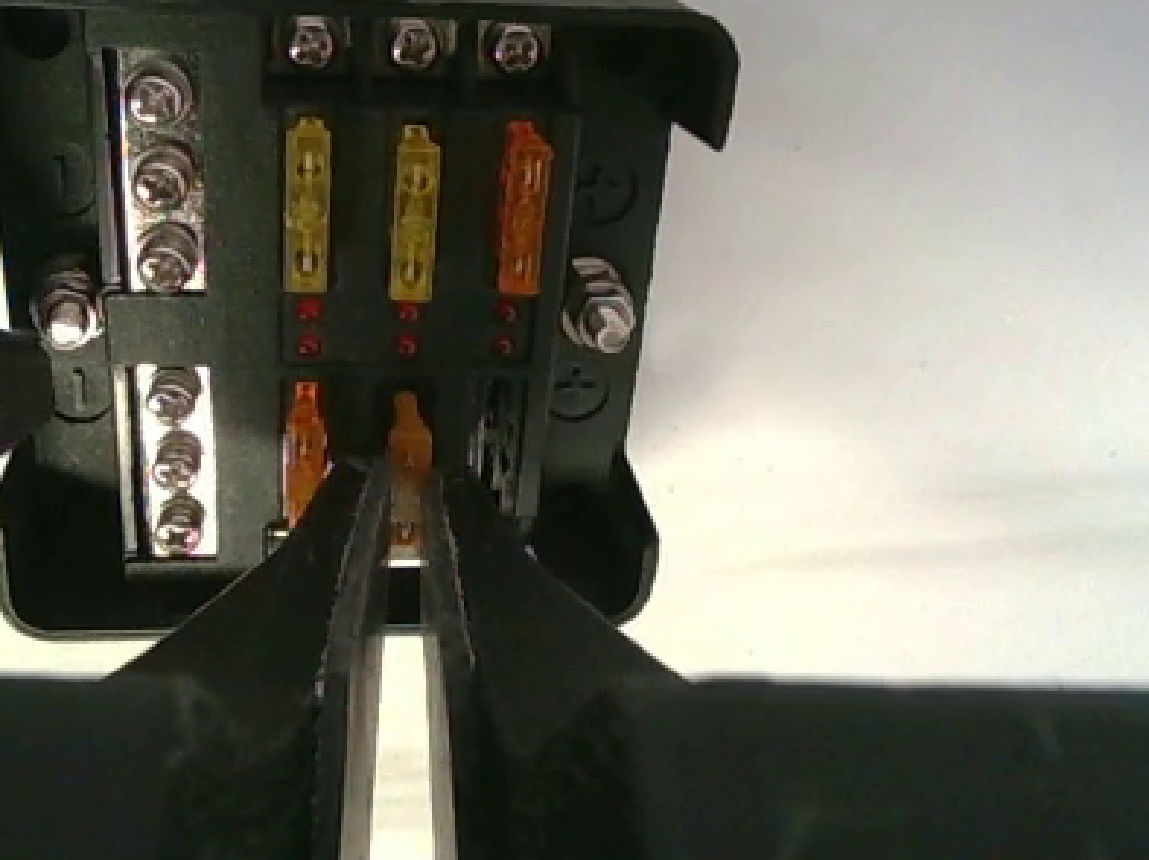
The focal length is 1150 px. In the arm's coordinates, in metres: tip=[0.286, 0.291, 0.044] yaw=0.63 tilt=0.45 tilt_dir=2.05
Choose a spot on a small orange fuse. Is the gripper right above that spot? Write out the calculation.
Small orange fuse: at (529, 153)
Where the gripper would land: (381, 487)
Offset right in the image ≈ 0.018 m
Offset up in the image ≈ 0.044 m
Image right, in the arm's axes = (cos(yaw), sin(yaw)) = (cos(0.63), sin(0.63)) = (0.808, 0.589)
Image up, in the arm's axes = (-sin(yaw), cos(yaw)) = (-0.589, 0.808)
Move = offset right × image right + offset up × image up = 0.018 × (0.808, 0.589) + 0.044 × (-0.589, 0.808) = (-0.011, 0.046) m
Goal = tip + move = (0.286, 0.291) + (-0.011, 0.046) = (0.275, 0.337) m
Length of the move = √((-0.011)² + 0.046²) = 0.047 m
Lined up (within 0.02 m)? 0.047 ≥ 0.02, so no
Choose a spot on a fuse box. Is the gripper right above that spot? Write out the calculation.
Fuse box: at (330, 208)
Where the gripper would land: (381, 487)
Offset right in the image ≈ -0.005 m
Offset up in the image ≈ 0.037 m
Image right, in the arm's axes = (cos(yaw), sin(yaw)) = (cos(0.63), sin(0.63)) = (0.808, 0.589)
Image up, in the arm's axes = (-sin(yaw), cos(yaw)) = (-0.589, 0.808)
Move = offset right × image right + offset up × image up = -0.005 × (0.808, 0.589) + 0.037 × (-0.589, 0.808) = (-0.026, 0.027) m
Goal = tip + move = (0.286, 0.291) + (-0.026, 0.027) = (0.260, 0.318) m
Length of the move = √((-0.026)² + 0.027²) = 0.037 m
Lined up (within 0.02 m)? 0.037 ≥ 0.02, so no
